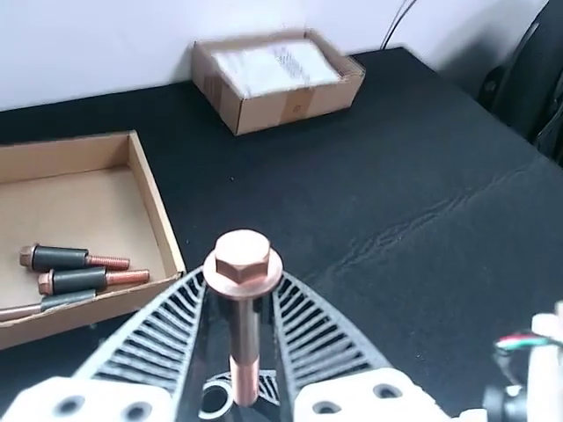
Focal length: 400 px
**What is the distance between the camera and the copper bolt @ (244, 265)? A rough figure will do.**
I'd estimate 11 centimeters.

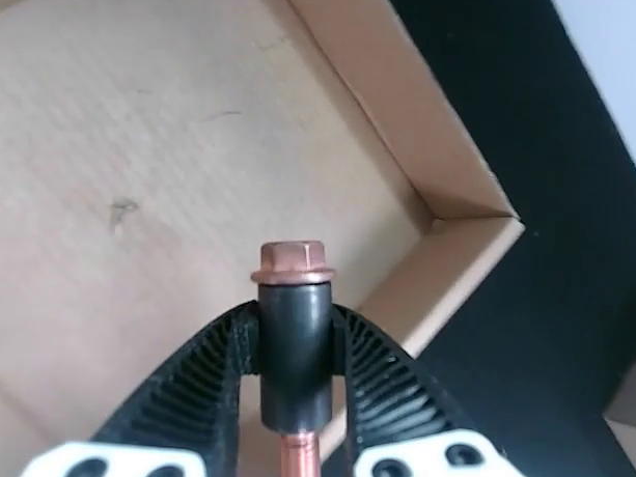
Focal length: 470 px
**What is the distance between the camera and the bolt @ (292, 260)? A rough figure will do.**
I'd estimate 11 centimeters.

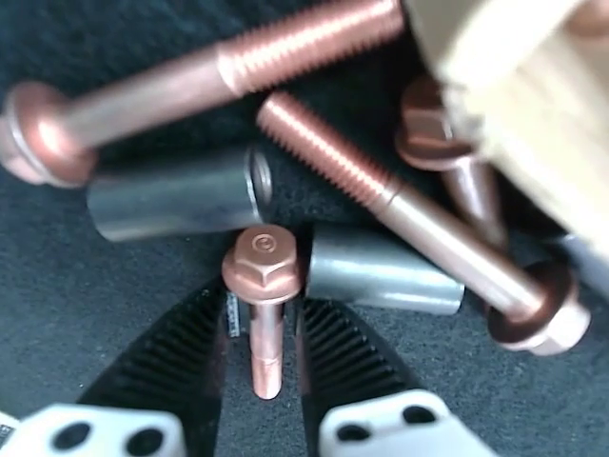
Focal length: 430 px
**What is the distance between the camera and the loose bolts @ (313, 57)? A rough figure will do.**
I'd estimate 8 centimeters.

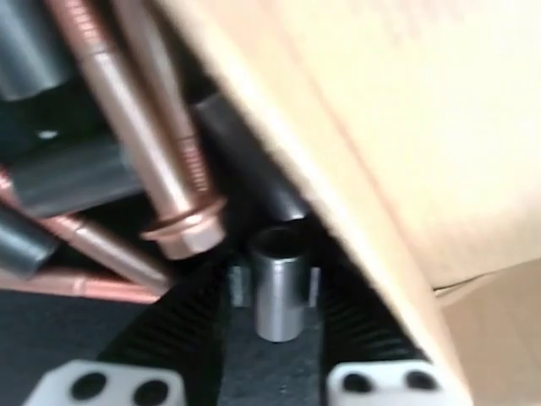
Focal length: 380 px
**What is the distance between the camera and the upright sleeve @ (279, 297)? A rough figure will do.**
I'd estimate 11 centimeters.

